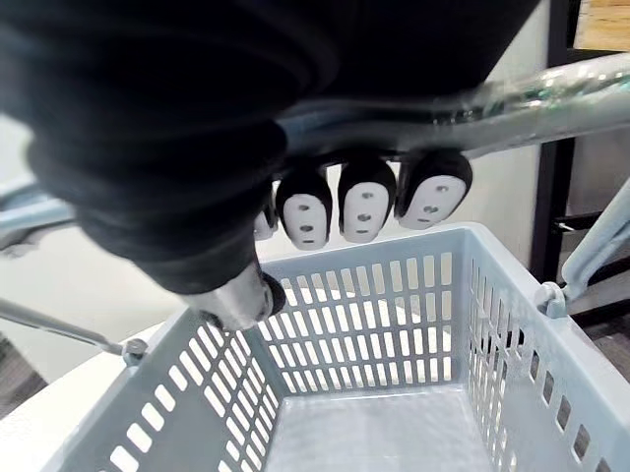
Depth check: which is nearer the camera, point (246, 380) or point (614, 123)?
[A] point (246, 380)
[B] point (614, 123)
[B]

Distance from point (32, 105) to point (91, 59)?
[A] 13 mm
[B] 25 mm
[A]

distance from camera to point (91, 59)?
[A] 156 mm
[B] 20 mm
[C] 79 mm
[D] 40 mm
[D]

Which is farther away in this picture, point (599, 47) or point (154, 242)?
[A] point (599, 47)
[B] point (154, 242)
[A]

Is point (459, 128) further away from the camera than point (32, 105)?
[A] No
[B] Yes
[B]

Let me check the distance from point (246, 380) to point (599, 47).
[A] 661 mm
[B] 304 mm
[A]

